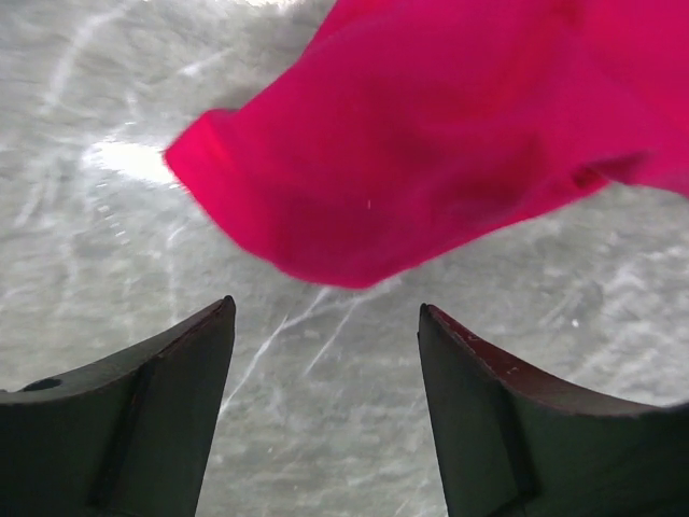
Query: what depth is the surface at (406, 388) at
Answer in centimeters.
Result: 26.2 cm
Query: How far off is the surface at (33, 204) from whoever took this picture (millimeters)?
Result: 188 mm
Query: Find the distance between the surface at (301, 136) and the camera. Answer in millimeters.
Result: 172 mm
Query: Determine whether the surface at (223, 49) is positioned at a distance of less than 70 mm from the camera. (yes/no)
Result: no
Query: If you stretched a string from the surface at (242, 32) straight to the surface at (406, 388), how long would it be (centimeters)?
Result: 21.1 cm
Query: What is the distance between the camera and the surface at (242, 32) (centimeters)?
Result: 16.4 cm
